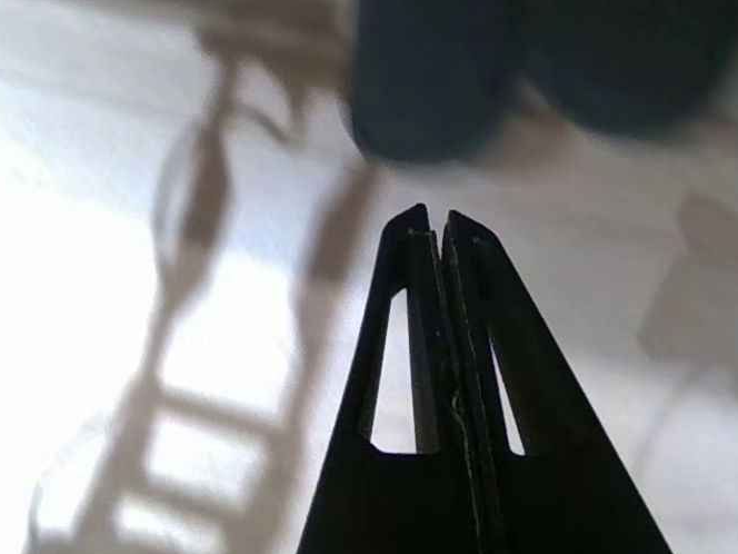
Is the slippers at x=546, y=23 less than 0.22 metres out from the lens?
No.
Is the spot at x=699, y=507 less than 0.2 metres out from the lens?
No.
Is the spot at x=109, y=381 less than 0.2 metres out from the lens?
No.
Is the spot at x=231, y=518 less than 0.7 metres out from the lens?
Yes.
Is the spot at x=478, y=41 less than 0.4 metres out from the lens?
Yes.
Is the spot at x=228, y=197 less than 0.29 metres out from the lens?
No.
